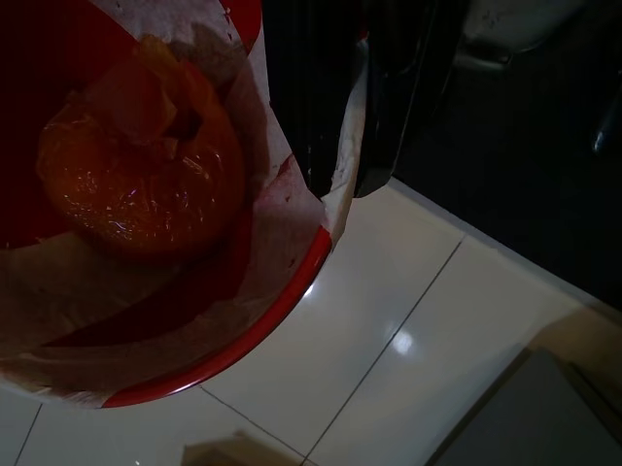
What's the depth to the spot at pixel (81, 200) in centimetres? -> About 16.6 centimetres from the camera.
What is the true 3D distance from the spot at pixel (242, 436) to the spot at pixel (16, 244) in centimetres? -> roughly 78.2 centimetres
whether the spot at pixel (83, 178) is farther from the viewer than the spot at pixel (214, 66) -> no
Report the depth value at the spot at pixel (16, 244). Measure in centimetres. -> The camera is 19.4 centimetres from the spot at pixel (16, 244).
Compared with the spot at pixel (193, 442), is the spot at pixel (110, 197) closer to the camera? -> yes
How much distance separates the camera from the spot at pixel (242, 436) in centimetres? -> Approximately 84.5 centimetres.
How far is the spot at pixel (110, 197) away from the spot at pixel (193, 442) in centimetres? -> About 87.0 centimetres.
